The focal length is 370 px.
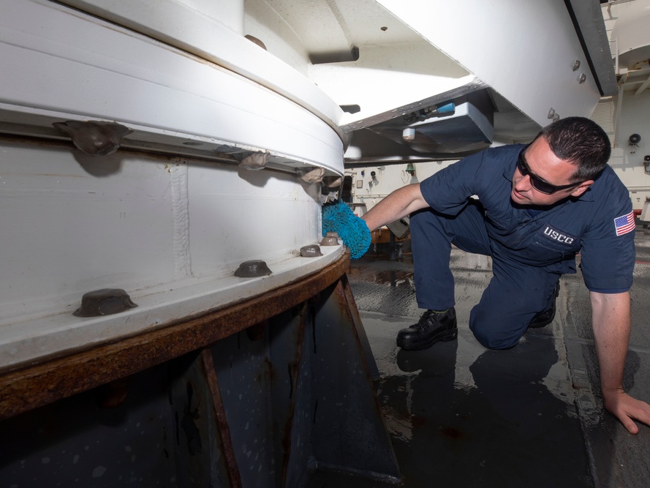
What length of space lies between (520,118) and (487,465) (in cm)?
150

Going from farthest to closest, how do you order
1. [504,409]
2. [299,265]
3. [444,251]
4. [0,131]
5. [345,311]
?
[444,251], [504,409], [345,311], [299,265], [0,131]

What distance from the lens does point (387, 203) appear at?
158 cm

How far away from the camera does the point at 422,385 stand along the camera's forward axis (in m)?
1.33

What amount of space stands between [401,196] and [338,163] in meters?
0.60

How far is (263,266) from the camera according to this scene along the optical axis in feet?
2.16

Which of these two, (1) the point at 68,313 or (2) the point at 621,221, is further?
(2) the point at 621,221

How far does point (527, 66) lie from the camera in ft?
4.18

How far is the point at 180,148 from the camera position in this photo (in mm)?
587

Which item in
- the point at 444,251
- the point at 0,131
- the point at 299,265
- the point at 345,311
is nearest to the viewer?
the point at 0,131

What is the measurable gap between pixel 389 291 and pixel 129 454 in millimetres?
2247

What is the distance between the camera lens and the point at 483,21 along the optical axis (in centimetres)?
94

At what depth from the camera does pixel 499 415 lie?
1147 mm

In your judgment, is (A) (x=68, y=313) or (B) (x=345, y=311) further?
(B) (x=345, y=311)

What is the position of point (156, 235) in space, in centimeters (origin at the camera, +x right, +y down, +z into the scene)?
(-26, -1, 56)

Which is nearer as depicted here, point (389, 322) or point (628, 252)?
point (628, 252)

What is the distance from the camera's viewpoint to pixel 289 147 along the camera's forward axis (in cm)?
75

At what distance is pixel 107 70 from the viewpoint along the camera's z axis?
45 cm

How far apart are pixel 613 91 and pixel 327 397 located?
2.57 metres

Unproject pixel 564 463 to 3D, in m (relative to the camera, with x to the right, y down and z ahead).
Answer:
(0.63, 0.58, 0.95)

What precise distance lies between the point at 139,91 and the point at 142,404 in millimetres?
450

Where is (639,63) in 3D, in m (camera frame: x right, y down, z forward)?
(5.89, -3.38, 6.72)

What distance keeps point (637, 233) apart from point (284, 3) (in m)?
8.07
